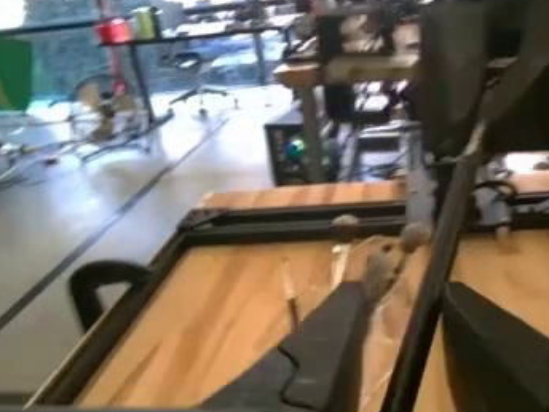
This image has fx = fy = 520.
the spot at [489, 190] depth (from camera) (meters)	0.645
the spot at [192, 64] depth (from camera) (meters)	4.594
measured depth of the spot at [99, 297] (meters)	0.647
more remote of the spot at [267, 75] and the spot at [492, 281]	spot at [267, 75]
measured depth of the spot at [508, 371] (meters)	0.066
the spot at [302, 366] distance from lens (meters)	0.069
range the spot at [302, 366] to the spot at [492, 281] (meters)	0.518
